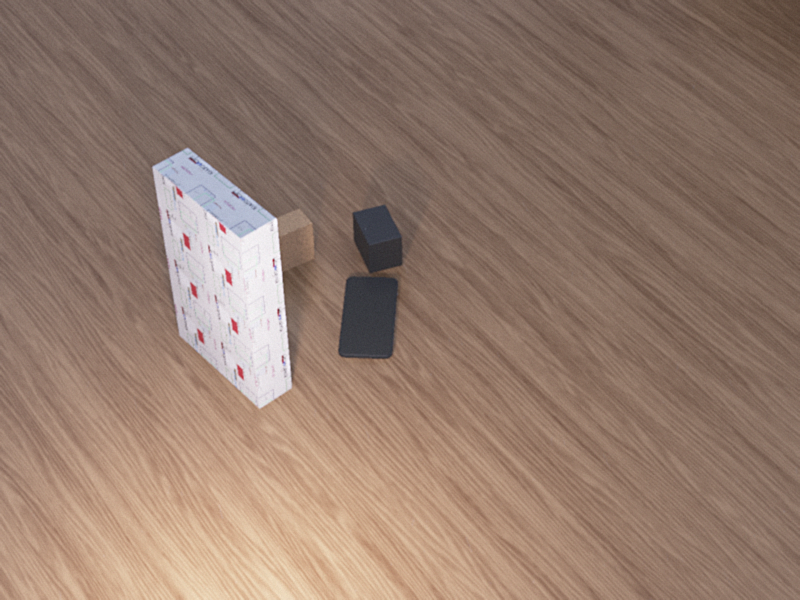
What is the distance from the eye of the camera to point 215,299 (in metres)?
2.049

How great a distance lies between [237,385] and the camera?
7.024 feet

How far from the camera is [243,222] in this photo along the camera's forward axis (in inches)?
75.41

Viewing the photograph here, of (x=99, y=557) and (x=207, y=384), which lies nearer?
(x=99, y=557)

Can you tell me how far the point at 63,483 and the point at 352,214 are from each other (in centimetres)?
63.9

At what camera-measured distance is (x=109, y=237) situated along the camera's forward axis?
2.366 m

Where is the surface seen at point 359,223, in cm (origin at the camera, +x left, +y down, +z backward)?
(6.0, -11.3, -229.4)

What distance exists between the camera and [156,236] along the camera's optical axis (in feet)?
7.763

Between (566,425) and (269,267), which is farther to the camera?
(566,425)

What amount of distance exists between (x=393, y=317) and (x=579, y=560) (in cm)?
47.9

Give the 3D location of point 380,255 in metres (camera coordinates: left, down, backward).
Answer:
(0.029, -0.066, -2.285)

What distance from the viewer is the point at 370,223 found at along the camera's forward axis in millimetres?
2294

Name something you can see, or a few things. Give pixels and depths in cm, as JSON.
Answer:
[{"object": "box", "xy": [377, 238], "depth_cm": 227.1}]

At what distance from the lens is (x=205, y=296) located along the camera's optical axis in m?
2.071

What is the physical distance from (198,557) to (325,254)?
569 millimetres

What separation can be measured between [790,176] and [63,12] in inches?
51.59

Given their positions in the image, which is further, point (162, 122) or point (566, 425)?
point (162, 122)

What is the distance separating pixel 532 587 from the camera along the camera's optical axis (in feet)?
6.270
